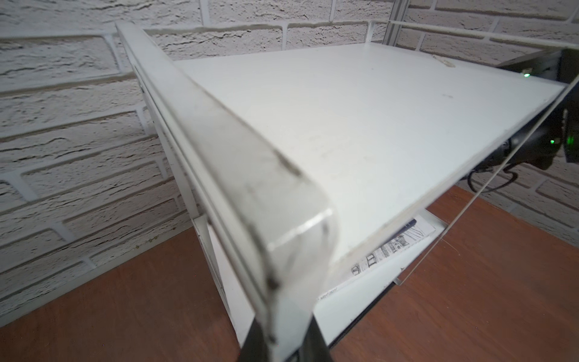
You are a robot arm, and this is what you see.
farther item, the spot at 265,42 vs the spot at 181,43	The spot at 265,42
the spot at 106,202–the spot at 265,42 distance	0.41 meters
viewer distance to the spot at 440,76	0.16 meters
the spot at 106,202 z-depth	0.36 meters
the spot at 71,277 z-depth	0.38 meters
Euclidean the spot at 71,277–the spot at 440,76	0.62 meters
the spot at 491,308 range from camera	0.38 meters
